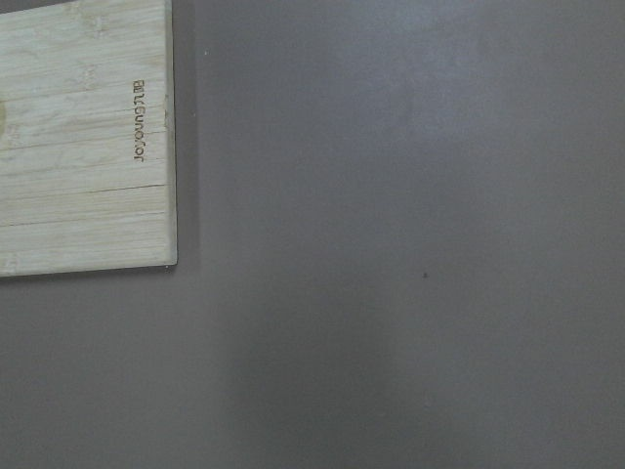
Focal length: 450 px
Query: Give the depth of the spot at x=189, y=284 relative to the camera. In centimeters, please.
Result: Somewhere near 37.3 cm.
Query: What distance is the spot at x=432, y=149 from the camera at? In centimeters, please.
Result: Looks like 35.2 cm.
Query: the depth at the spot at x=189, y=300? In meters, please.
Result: Approximately 0.372 m.
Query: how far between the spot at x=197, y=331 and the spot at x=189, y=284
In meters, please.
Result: 0.039 m
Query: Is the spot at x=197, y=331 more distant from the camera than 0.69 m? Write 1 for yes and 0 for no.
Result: 0
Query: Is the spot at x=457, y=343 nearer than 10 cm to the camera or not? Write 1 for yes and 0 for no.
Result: 0
